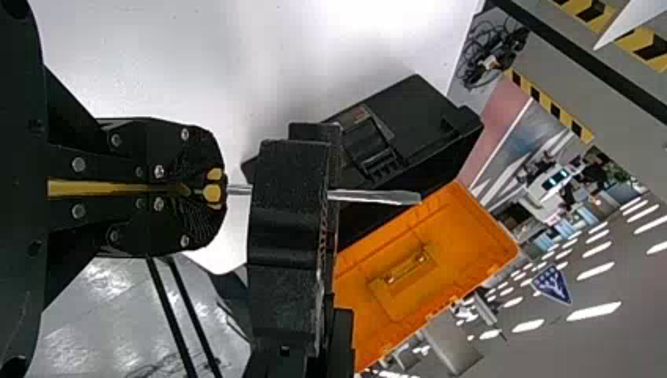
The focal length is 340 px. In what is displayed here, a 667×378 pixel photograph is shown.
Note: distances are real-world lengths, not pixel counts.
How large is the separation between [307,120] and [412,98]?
17.1cm

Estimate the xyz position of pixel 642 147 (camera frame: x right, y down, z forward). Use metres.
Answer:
(1.832, -0.239, 2.004)

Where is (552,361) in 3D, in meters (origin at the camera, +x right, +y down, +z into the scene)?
(3.604, 2.861, 5.553)

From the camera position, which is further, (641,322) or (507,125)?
(641,322)

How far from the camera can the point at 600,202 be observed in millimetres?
7510

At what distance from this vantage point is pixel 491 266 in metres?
0.58

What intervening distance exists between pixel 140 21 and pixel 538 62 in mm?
2702

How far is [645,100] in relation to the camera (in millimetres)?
1232

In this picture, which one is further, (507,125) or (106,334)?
(507,125)

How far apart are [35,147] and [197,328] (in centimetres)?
202.1

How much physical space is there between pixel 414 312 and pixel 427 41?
1.436ft

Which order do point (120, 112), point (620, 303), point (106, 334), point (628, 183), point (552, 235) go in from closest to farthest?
1. point (120, 112)
2. point (106, 334)
3. point (620, 303)
4. point (628, 183)
5. point (552, 235)

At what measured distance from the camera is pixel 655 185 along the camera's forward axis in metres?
2.03

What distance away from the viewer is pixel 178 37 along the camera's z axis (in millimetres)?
311

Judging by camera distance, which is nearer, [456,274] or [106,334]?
[456,274]

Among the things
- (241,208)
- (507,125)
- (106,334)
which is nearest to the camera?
(241,208)

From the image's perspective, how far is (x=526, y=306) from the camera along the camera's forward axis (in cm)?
695.6

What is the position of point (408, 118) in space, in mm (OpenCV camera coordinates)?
(113, -104, 515)

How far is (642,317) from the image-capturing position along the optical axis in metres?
5.02

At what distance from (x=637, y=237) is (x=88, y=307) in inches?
323.39

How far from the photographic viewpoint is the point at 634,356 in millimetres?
4692

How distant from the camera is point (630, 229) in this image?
651.5cm

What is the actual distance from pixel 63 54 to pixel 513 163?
639.9 centimetres
